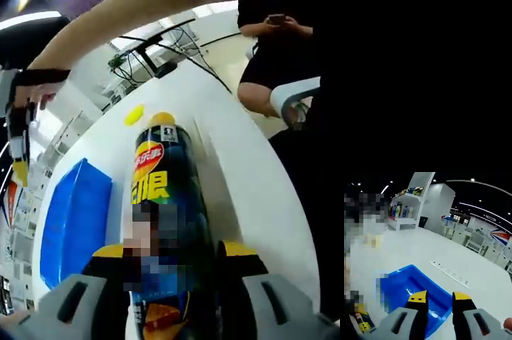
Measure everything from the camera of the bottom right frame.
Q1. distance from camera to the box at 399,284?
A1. 0.29 m

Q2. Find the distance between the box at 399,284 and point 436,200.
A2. 2.85 m

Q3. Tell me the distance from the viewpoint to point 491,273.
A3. 0.45 m

